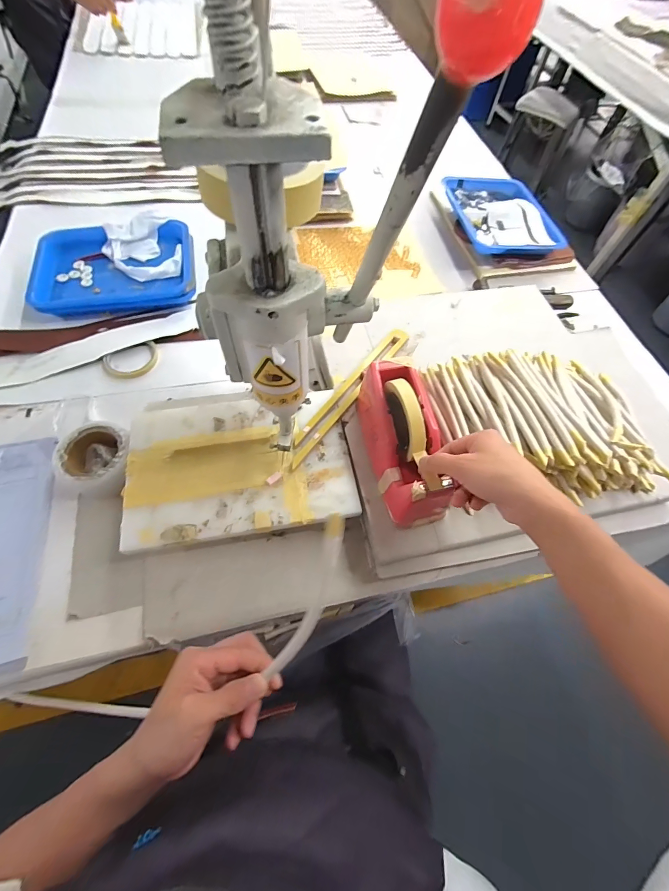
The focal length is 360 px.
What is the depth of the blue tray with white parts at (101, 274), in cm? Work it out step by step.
Opposite edges: (28, 277), (194, 262)
Actual size ≈ 32.9 cm
Size in the image = √((194 − 28)² + (277 − 262)²) = 167 px
Distance = focal length × actual size / size in the image = 360 × 32.9 / 167 = 70.9 cm
